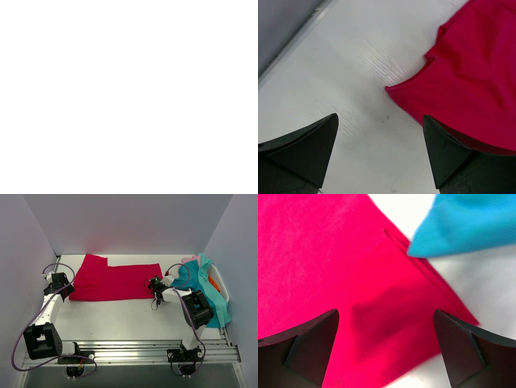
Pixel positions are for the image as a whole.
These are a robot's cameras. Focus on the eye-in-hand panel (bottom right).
The red t-shirt near <338, 263> - right of the hand or not?
[a] No [b] Yes
a
How far in front of the end effector tip, along its axis, is the red t-shirt near <338, 263>?
[a] 10.7 cm [b] 3.1 cm [c] 19.9 cm [d] 5.8 cm
d
